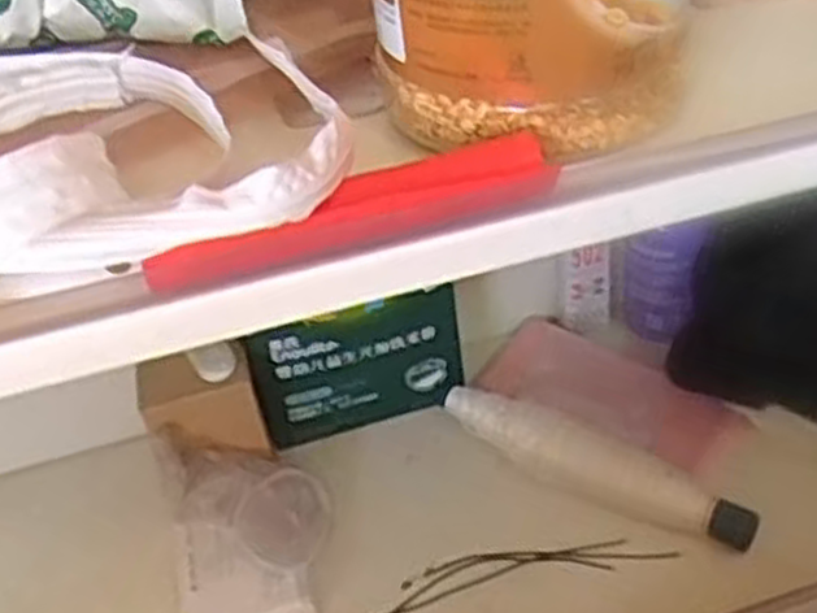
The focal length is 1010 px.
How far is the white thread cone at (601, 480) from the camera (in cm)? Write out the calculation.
Endpoints: (445, 400), (757, 536)
Physical span ≈ 22.2 cm
Span in pixels = √((757 − 445)² + (536 − 400)²) = 340 px
Depth = focal length × physical span / span in pixels = 1010 × 22.2 / 340 = 65.9 cm
